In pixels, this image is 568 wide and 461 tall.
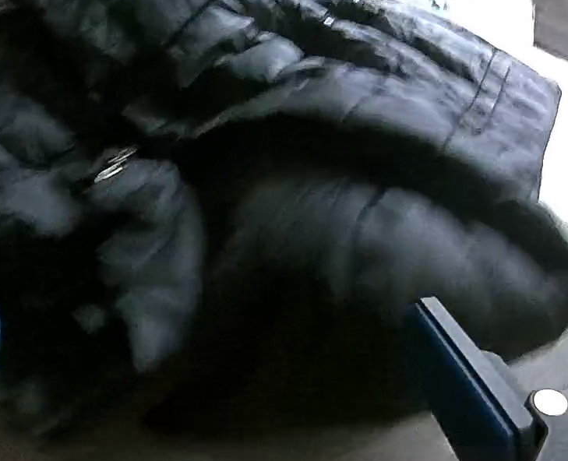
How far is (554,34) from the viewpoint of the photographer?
1.503 metres

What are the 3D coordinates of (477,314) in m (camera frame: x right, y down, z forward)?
(0.068, 0.031, 0.158)

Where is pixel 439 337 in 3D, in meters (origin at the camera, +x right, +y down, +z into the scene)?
(0.035, 0.024, 0.101)

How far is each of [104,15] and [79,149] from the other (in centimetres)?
10.8

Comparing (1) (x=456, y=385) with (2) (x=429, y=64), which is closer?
(1) (x=456, y=385)

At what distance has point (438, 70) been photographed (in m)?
0.438

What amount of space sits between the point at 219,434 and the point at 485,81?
1.324ft

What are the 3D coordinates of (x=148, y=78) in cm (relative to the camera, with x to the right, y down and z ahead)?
(-9.5, -10.7, 31.8)

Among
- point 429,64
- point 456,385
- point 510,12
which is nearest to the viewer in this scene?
point 456,385

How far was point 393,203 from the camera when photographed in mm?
183

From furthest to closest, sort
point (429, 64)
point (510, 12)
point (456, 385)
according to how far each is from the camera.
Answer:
point (510, 12) → point (429, 64) → point (456, 385)

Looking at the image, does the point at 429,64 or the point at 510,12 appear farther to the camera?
the point at 510,12

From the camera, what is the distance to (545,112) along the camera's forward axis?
0.439 meters

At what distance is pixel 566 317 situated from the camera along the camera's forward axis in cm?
17.0

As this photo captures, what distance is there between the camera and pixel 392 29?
47.7 cm

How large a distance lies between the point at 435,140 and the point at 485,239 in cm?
4.8

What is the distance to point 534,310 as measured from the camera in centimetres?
16.5

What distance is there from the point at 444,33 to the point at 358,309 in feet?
1.475

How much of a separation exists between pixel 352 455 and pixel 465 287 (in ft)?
0.433

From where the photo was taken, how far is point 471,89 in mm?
430

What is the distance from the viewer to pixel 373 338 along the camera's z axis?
160 millimetres

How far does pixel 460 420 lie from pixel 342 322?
0.246 ft
